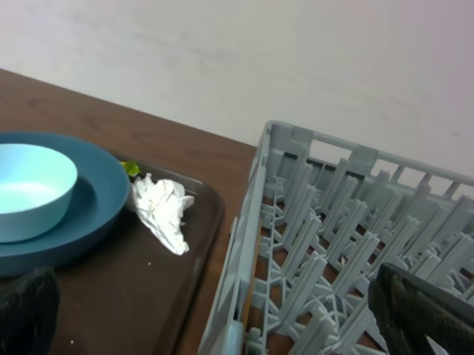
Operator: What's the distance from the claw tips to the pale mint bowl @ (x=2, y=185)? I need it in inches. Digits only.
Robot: 13.1
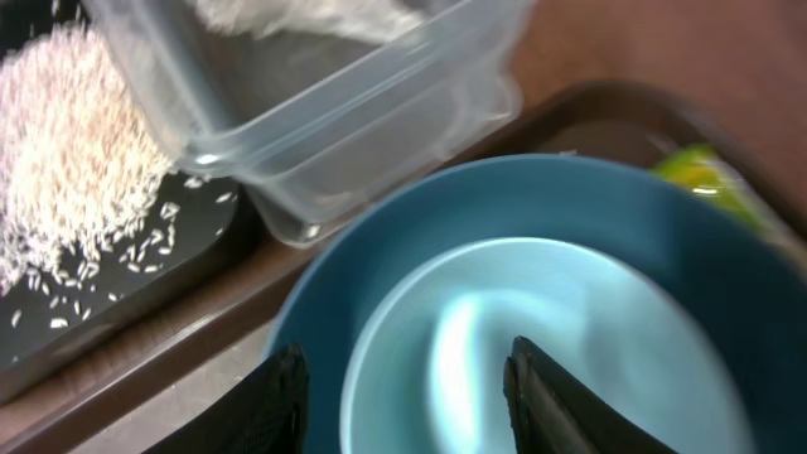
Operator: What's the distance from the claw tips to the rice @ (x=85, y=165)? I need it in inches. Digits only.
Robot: 8.8
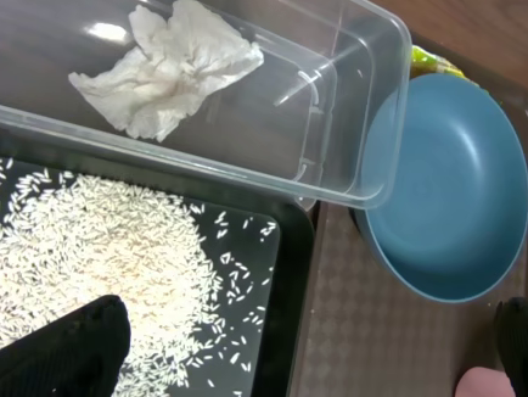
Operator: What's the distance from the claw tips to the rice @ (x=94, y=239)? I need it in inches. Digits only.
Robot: 8.5
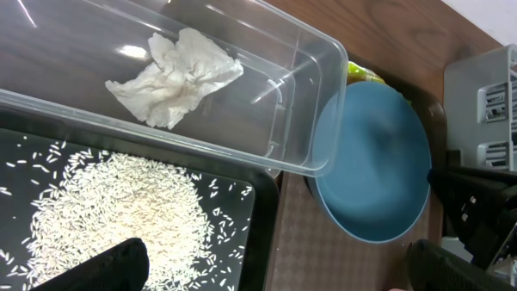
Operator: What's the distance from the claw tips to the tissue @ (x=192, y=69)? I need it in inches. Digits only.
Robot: 8.9
